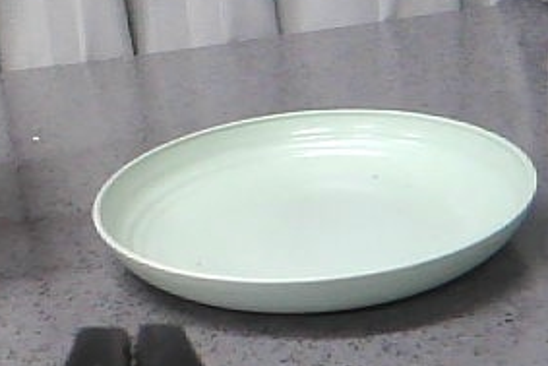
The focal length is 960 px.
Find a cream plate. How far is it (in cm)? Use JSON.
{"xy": [308, 212], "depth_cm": 46.3}
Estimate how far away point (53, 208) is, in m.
0.536
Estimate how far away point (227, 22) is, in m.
0.841
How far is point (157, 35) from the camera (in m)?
0.855
